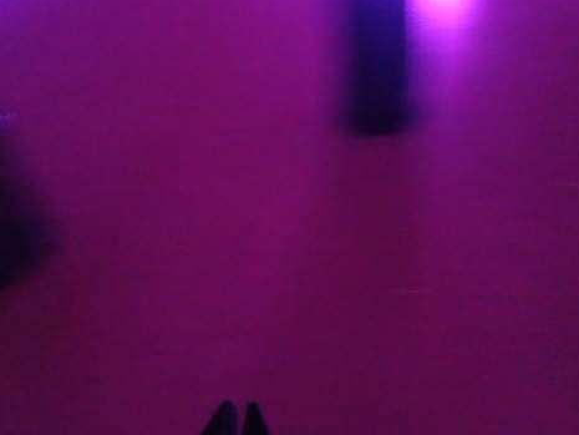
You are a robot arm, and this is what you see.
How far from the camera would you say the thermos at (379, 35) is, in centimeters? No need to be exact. 38
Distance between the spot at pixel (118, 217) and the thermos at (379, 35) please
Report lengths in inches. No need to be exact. 9
